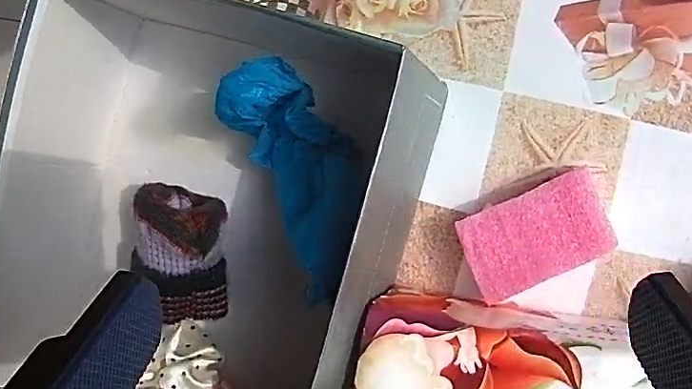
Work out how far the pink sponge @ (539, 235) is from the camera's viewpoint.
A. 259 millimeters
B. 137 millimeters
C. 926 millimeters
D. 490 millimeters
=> A
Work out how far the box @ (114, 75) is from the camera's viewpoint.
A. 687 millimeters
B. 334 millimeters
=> B
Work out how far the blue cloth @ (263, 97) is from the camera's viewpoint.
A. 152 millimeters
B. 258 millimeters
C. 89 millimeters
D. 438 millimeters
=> B
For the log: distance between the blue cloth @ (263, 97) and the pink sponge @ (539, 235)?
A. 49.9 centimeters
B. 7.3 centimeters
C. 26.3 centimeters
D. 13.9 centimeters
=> D
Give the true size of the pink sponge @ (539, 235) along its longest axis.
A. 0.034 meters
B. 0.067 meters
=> B
